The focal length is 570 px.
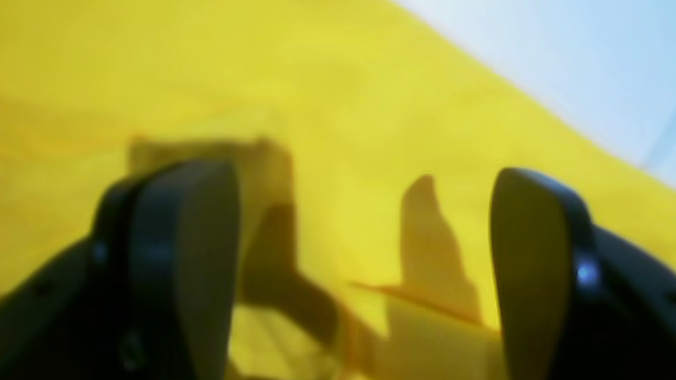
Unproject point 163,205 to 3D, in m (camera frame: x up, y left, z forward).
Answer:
(-0.003, 0.026, 0.086)

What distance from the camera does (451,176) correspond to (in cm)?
16.1

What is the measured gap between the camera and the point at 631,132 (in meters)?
0.160

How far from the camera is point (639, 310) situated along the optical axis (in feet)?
0.233

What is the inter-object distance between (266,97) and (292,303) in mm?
58

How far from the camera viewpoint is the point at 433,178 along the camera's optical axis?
161 millimetres

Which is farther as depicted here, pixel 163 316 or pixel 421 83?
pixel 421 83

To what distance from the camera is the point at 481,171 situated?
16.1 centimetres

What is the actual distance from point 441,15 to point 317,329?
9.3cm

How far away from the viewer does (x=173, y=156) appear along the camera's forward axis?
15.8 cm

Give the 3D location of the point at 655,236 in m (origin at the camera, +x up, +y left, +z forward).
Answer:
(-0.014, -0.093, 0.164)

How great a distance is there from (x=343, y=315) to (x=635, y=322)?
0.336ft

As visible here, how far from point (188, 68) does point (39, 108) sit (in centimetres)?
4.1

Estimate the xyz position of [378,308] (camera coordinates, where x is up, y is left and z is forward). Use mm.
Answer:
(-34, -12, 163)

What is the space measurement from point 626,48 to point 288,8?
91mm

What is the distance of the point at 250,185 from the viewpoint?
0.159 metres

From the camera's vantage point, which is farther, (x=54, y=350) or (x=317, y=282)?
(x=317, y=282)

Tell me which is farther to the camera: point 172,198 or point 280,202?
point 280,202

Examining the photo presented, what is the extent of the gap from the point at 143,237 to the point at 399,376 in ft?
0.347

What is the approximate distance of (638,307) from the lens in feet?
0.233

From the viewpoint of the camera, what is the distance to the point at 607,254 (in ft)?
0.264
